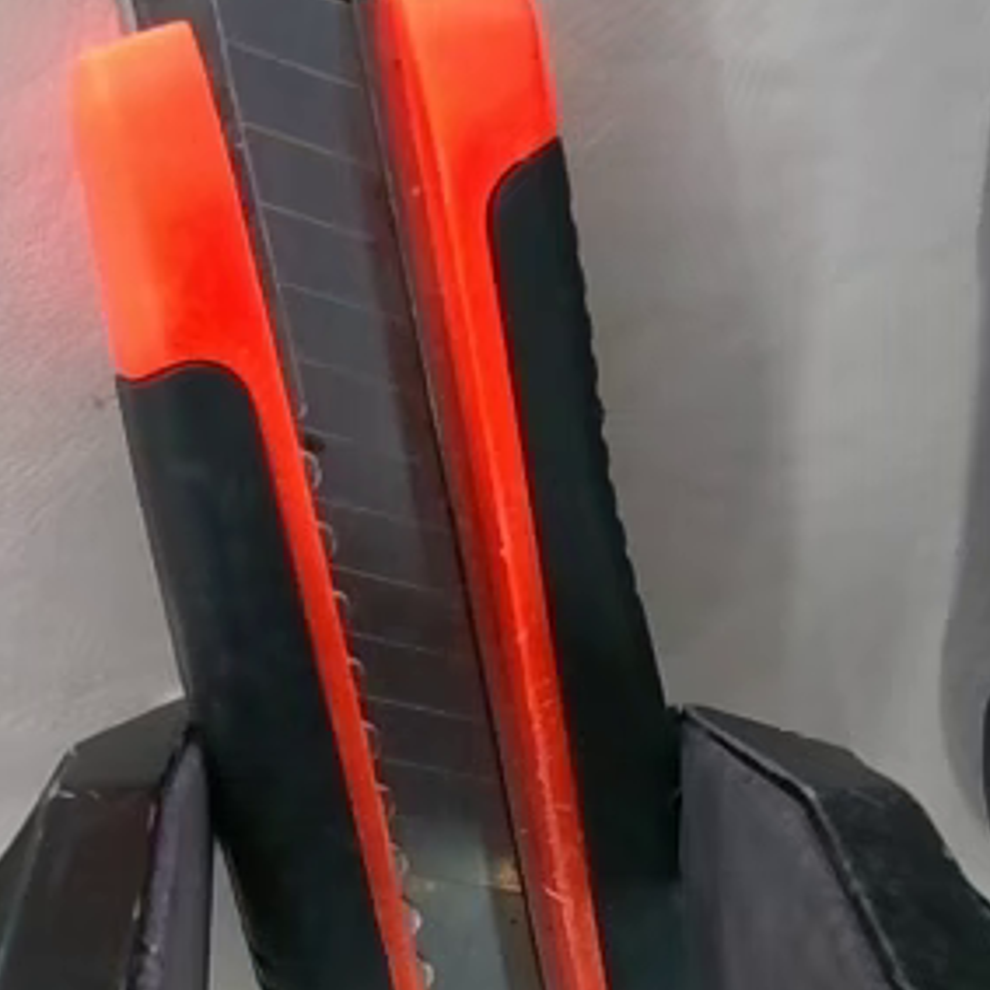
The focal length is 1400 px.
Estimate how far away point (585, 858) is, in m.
0.10
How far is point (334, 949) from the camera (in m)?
0.10
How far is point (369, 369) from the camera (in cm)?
9.0
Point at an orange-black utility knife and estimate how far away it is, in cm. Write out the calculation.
Pixel: (320, 117)
Endpoints: (186, 687), (640, 601)
Apparent size = √((640 - 186)² + (687 - 601)²) = 462 px
Actual size ≈ 3.1 cm
Depth = focal length × actual size / apparent size = 1400 × 3.1 / 462 = 9.4 cm
